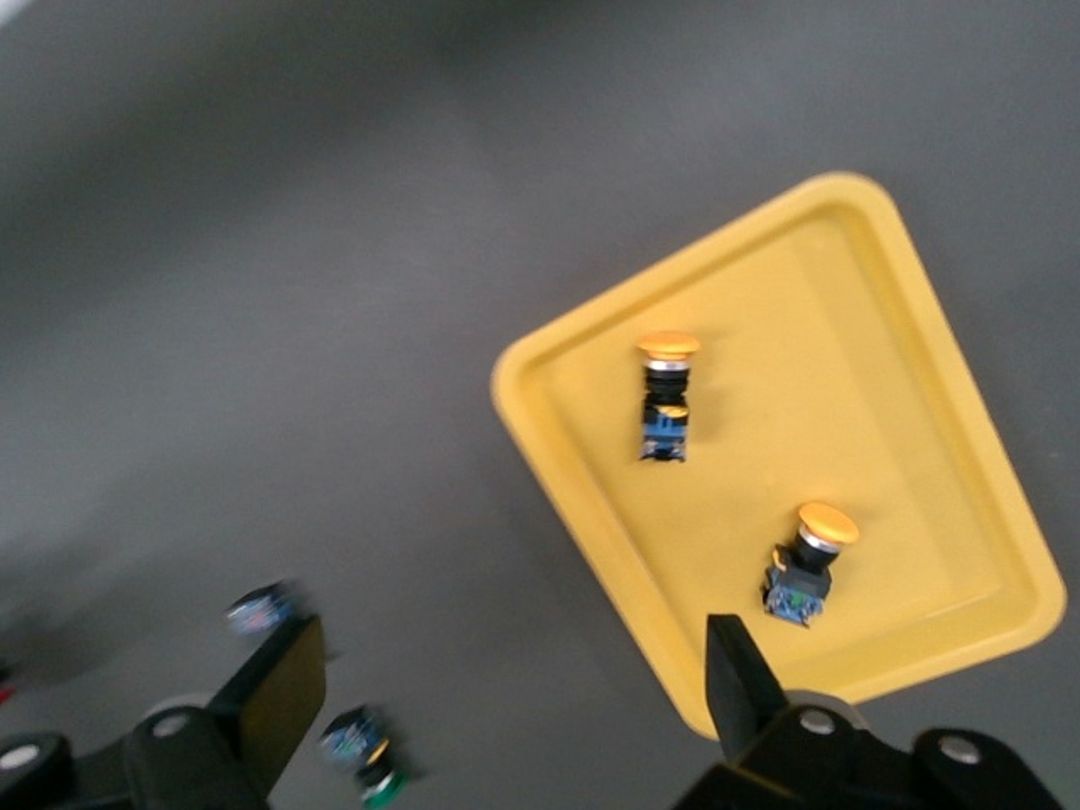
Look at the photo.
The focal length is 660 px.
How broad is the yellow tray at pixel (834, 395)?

approximately 10.7 in

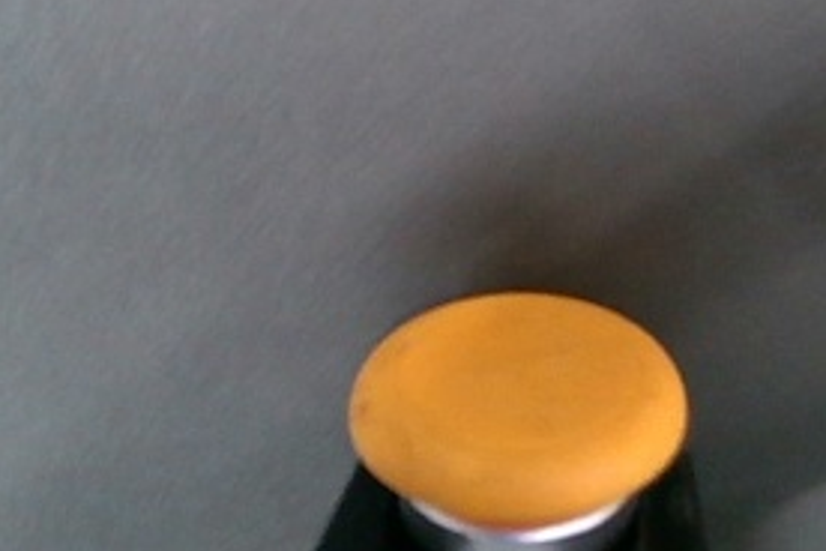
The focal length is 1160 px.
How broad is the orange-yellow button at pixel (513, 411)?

approximately 1.5 in

